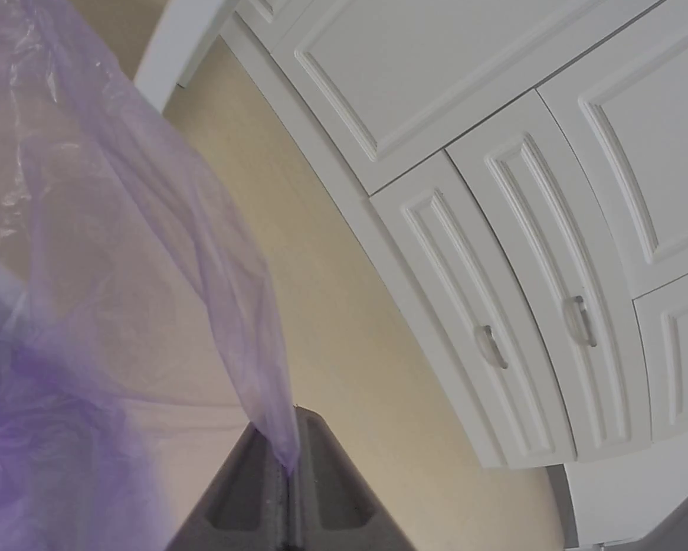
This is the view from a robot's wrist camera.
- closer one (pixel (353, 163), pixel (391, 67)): pixel (391, 67)
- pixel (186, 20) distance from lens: 4in
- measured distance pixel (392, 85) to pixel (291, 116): 10in
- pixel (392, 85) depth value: 20in
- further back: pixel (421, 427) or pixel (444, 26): pixel (421, 427)
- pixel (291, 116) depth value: 25in
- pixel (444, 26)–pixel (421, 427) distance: 30in
